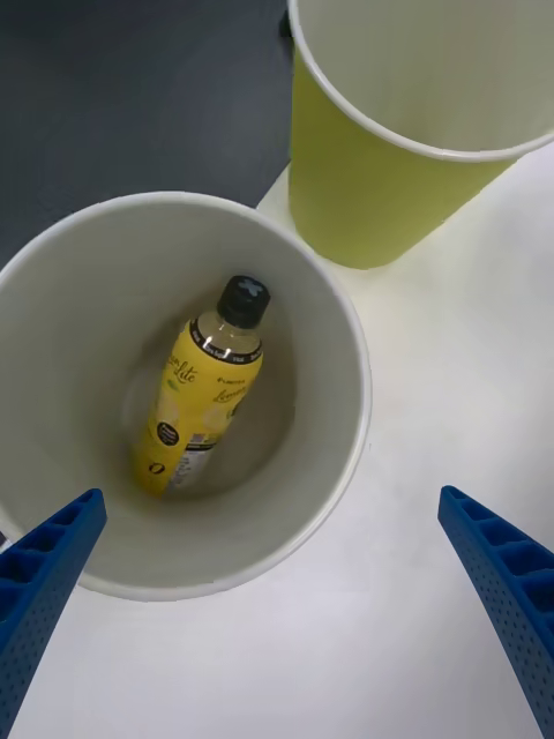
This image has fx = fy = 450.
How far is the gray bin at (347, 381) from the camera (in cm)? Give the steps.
Actual span ~ 21.0 cm
Edge pixels: (185, 193), (185, 598)
Span in the image = 598 - 193 = 405 px
Depth = focal length * actual span / span in the image = 450 * 21.0 / 405 = 23.3 cm
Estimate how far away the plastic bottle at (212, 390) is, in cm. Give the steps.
Actual span ~ 6.2 cm
Edge pixels: (164, 366), (239, 404)
Span in the image = sqrt((239 - 164)**2 + (404 - 366)**2) = 84 px
Depth = focal length * actual span / span in the image = 450 * 6.2 / 84 = 33.2 cm
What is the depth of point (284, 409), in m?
0.418
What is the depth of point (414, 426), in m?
0.471
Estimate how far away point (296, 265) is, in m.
0.261
